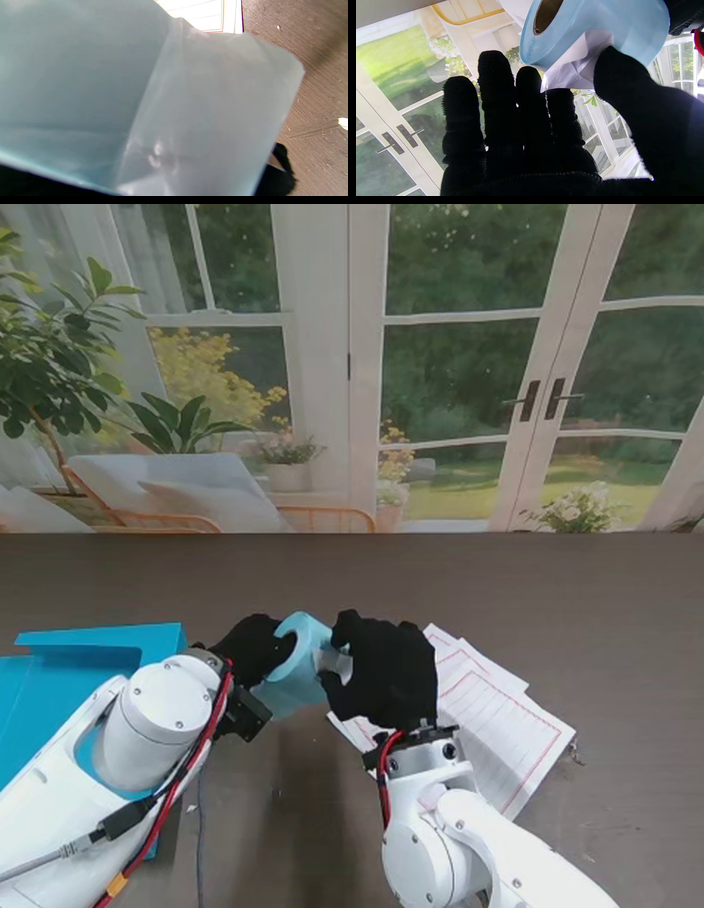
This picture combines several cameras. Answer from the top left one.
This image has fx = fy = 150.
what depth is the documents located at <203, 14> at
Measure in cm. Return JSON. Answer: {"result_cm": 19.1}
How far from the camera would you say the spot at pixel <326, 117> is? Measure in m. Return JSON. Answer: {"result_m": 0.131}
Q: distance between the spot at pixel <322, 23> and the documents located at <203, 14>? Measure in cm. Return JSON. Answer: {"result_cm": 12.1}
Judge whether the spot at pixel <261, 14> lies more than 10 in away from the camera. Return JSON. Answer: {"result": false}
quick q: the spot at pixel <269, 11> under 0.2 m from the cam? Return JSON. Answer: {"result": true}
